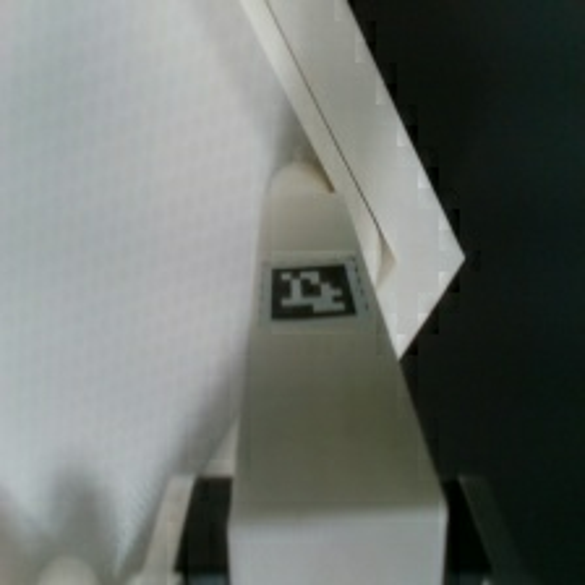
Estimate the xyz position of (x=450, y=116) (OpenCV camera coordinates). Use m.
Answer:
(0.068, -0.043, 0.184)

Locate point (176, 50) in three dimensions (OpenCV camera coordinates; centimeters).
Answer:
(-5.0, -5.5, 17.0)

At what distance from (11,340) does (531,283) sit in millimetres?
248

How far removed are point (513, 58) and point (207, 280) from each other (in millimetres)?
147

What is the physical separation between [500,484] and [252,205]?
16.2cm

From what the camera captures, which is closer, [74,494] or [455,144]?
[455,144]

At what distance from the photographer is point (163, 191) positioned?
0.181 metres

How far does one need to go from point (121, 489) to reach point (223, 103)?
12.2 cm

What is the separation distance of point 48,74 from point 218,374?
0.102 metres

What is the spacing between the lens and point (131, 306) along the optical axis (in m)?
0.191

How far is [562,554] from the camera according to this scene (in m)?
0.242

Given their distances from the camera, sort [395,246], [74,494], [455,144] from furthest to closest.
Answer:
[74,494] > [455,144] > [395,246]

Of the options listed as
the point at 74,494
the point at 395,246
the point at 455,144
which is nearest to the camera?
the point at 395,246

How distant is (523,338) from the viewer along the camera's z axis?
21.0cm

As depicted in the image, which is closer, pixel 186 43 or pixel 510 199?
pixel 186 43

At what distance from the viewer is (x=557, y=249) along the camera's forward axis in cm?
20.1

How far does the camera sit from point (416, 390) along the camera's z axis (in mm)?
213

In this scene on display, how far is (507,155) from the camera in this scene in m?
0.190

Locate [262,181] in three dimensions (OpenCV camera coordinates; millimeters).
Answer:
(-15, -27, 183)

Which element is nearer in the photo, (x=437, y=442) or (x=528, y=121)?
(x=528, y=121)

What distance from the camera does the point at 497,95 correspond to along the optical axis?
0.184m

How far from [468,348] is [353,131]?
0.098m

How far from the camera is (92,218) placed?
18.2 cm
